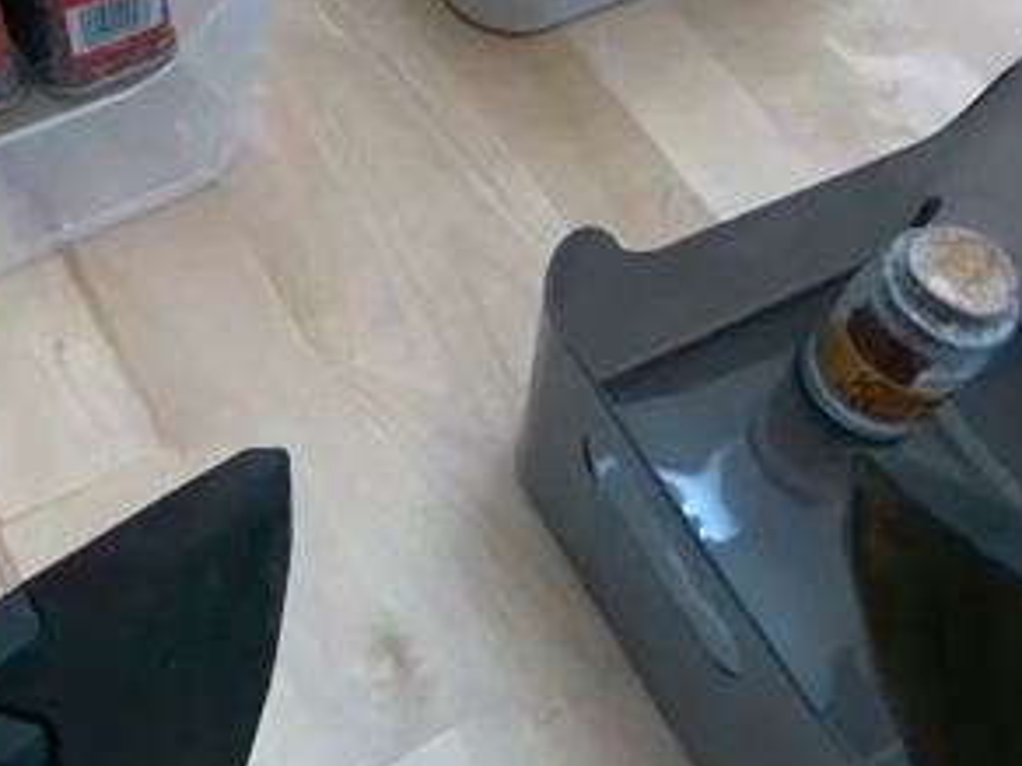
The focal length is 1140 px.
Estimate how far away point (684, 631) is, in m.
0.250
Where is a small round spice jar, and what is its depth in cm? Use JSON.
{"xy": [918, 330], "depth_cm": 29.3}
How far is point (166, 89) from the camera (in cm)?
29.9
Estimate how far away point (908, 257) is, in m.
0.296
